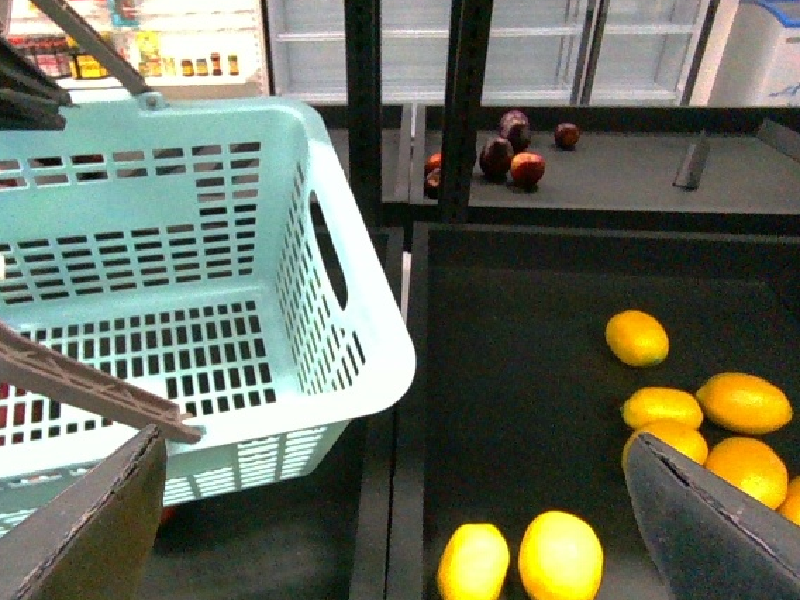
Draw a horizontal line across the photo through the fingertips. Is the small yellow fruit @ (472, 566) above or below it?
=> below
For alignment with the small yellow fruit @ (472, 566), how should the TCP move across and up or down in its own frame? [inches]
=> 3.7 right; 13.2 down
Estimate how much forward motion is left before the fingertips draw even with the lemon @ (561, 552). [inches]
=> 8.9
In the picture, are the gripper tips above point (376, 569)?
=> yes
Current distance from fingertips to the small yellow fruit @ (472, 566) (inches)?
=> 16.3
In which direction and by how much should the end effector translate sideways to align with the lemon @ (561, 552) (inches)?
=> 6.5 right
